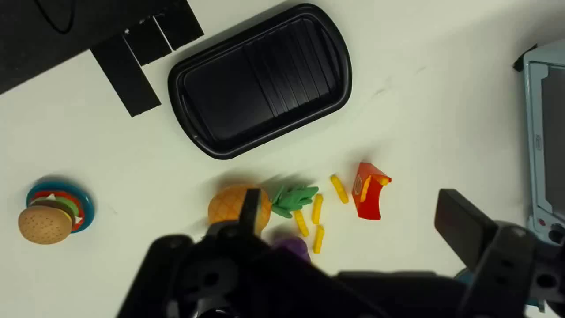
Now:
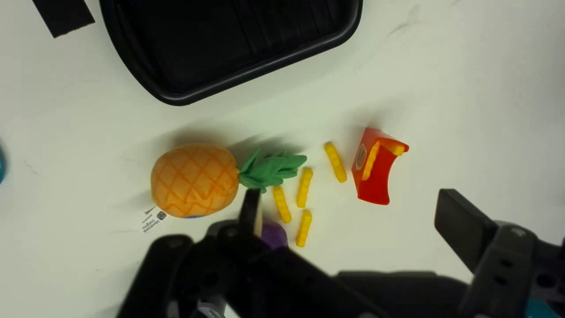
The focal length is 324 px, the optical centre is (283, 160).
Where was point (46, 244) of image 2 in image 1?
[122, 266]
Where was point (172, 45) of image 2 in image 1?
[218, 117]
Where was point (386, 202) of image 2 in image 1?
[379, 218]
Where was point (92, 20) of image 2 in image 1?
[159, 103]
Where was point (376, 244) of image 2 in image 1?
[374, 247]
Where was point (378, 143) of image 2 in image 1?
[370, 176]
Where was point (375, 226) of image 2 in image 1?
[373, 234]
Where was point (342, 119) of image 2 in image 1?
[342, 157]
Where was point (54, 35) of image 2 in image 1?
[132, 115]
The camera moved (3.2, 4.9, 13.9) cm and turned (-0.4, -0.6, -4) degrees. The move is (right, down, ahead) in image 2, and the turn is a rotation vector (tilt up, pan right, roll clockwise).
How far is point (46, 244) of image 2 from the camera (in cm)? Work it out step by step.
Match in image 1: (122, 266)
Lens distortion: small
Without the rotation = (122, 266) rotated by (0.4, 0.6, 4) degrees = (120, 252)
Parallax in x = 120 - 46 = 74 px
Pixels from centre = 120 - 283 = -163 px
Depth = (focal length * move right - pixels from centre * move ahead) / parallax = (324 * 3.2 - (-163) * 13.9) / 74 = (1036.8 - (-2265.7)) / 74 = 3302.5 / 74 = 44.6 cm
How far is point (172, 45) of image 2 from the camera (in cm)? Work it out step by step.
Match in image 1: (218, 117)
Lens distortion: small
Without the rotation = (218, 117) rotated by (0.4, 0.6, 4) degrees = (225, 110)
Parallax in y = 110 - 45 = 65 px
Pixels from centre = 110 - 160 = -50 px
Depth = (focal length * move down - pixels from centre * move ahead) / parallax = (324 * 4.9 - (-50) * 13.9) / 65 = (1587.6 - (-695)) / 65 = 2282.6 / 65 = 35.1 cm
